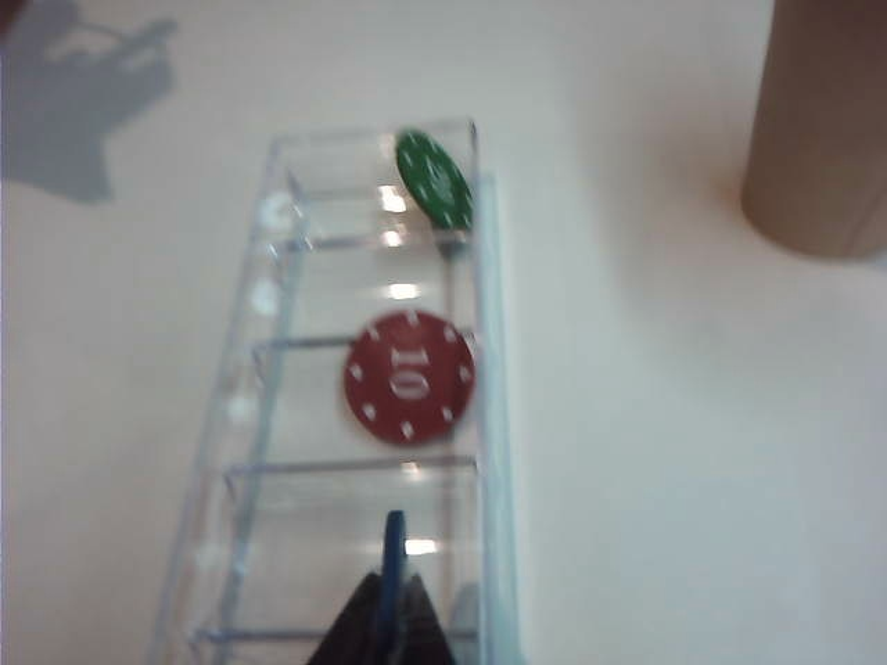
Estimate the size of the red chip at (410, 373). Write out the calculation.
Physical size ≈ 4.2 cm
Endpoints: (382, 439), (435, 316)
Apparent size = √((435 − 382)² + (439 − 316)²) = 134 px
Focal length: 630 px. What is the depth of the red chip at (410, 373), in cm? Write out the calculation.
Depth = focal length × physical size / apparent size = 630 × 4.2 / 134 = 19.7 cm
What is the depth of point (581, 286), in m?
0.213
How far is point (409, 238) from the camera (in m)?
0.233
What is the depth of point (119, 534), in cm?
18.3
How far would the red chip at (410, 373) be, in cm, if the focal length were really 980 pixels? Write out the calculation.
Depth = focal length × physical size / apparent size = 980 × 4.2 / 134 = 30.7 cm
